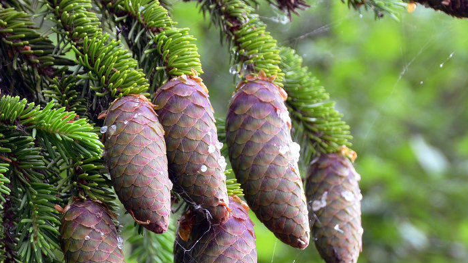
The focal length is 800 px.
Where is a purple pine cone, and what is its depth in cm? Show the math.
Pixel: (267, 159)
Edge pixels: (247, 79), (293, 247)
Size in the image = √((293 - 247)² + (247 - 79)²) = 174 px
Real size ≈ 7.9 cm
Distance from the camera = focal length · real size / size in the image = 800 · 7.9 / 174 = 36.3 cm
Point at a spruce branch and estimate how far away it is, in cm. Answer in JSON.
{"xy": [80, 22], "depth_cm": 39.4}
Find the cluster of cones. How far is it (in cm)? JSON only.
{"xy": [205, 224], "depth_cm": 36.6}
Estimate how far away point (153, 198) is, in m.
0.332
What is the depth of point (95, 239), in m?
0.343
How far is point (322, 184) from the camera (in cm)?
41.7
